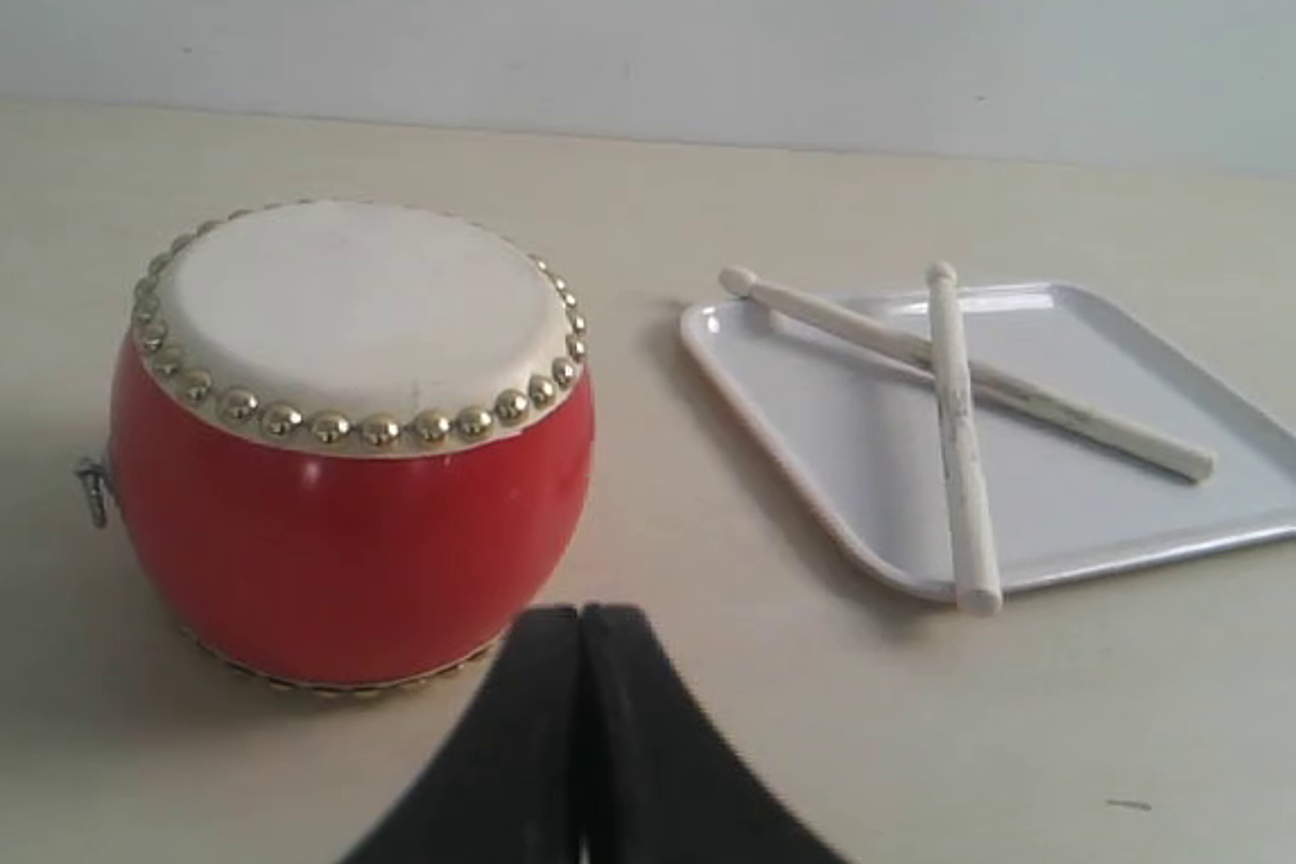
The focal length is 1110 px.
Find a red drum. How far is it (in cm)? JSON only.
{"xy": [351, 453], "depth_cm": 26.7}
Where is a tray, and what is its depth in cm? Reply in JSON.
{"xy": [1186, 510], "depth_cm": 45.9}
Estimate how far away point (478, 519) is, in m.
0.287
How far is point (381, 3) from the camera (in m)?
0.615
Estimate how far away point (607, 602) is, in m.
0.380
